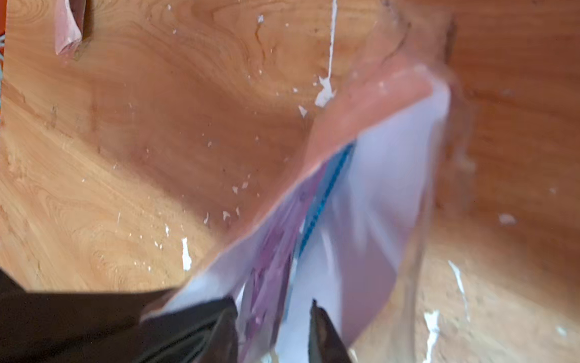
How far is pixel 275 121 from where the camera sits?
0.576 ft

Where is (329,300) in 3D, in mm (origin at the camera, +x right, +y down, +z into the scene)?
(16, 45, 151)

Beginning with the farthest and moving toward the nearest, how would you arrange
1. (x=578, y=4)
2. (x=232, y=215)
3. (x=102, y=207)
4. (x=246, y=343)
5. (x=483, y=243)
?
(x=102, y=207), (x=232, y=215), (x=246, y=343), (x=483, y=243), (x=578, y=4)

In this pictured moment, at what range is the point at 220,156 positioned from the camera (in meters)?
0.20

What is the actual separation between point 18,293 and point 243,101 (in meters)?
0.12

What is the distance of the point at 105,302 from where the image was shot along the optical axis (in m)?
0.13

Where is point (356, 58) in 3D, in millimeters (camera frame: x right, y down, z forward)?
(29, -51, 145)

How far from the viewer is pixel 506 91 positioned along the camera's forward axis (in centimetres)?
11.6

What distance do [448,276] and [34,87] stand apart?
0.48 meters

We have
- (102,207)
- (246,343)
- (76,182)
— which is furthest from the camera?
(76,182)

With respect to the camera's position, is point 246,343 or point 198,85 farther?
point 198,85

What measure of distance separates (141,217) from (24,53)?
33.1cm

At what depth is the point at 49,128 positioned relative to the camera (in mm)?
371

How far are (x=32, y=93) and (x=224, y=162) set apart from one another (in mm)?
360

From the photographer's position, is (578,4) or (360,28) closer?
(578,4)

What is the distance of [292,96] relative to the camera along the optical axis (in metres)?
0.17

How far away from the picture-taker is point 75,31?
0.29m

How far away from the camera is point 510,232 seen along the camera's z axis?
121 mm

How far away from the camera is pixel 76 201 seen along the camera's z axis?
1.098 ft

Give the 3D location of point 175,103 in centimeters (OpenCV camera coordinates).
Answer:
(-7.9, -5.1, 22.5)

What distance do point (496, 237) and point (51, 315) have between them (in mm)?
153

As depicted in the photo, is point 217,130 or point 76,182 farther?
point 76,182

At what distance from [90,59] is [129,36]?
75 mm
